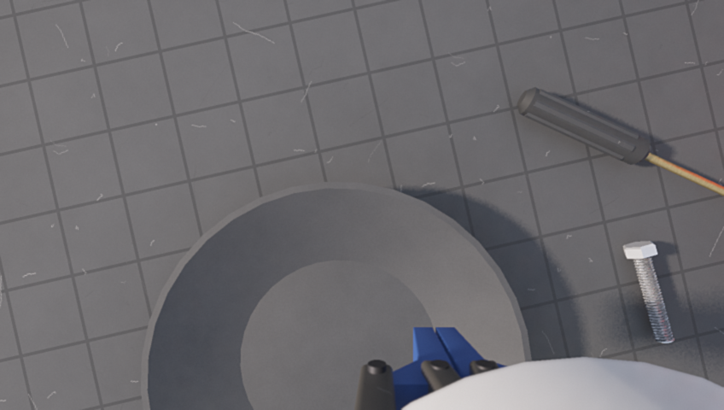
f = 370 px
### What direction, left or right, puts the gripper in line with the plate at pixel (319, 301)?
Left, that's it.

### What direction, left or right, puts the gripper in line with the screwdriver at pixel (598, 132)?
Right, that's it.

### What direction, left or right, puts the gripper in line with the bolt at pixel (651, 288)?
Right, that's it.

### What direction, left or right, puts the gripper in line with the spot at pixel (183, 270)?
Left, that's it.

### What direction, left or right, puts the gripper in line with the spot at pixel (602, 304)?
Right, that's it.

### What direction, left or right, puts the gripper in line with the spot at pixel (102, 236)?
Left, that's it.

